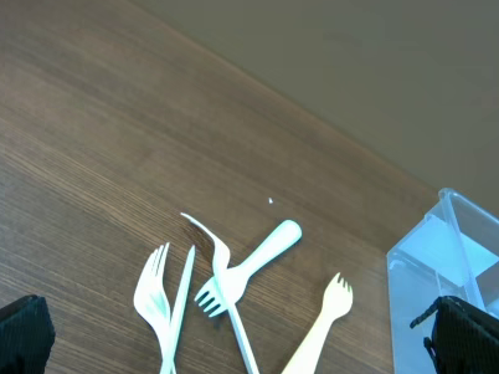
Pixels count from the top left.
**in the cam frame, jaws up or down toward the white fork located at (302,373)**
down

**what is distance of the white fork located at (302,373) to the camera**
0.290 m

**What left-right shift would put the TCP in line with the white fork located at (302,373)?**
right by 0.042 m

